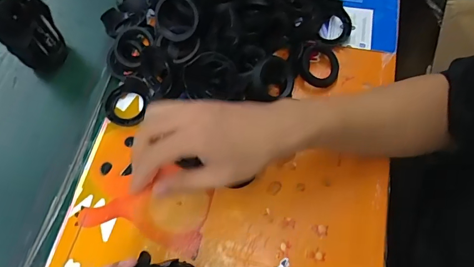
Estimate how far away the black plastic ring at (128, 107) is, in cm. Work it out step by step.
Edges: (125, 83), (125, 126)
Physical size ≈ 5.7 cm
Apparent size = 126 − 83 = 43 px
Focal length ≈ 370 px
Depth = focal length × physical size / apparent size = 370 × 5.7 / 43 = 49.0 cm
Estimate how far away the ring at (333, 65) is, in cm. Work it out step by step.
Edges: (316, 44), (316, 87)
Physical size ≈ 6.0 cm
Apparent size = 87 − 44 = 43 px
Depth = focal length × physical size / apparent size = 370 × 6.0 / 43 = 51.6 cm
